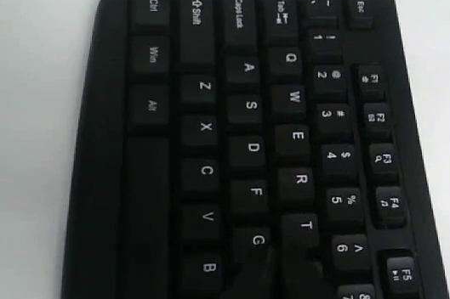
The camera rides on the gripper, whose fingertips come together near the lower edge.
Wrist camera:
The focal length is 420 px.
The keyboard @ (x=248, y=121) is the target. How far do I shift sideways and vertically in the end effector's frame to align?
10 mm left; 35 mm up
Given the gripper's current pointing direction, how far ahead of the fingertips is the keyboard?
approx. 70 mm
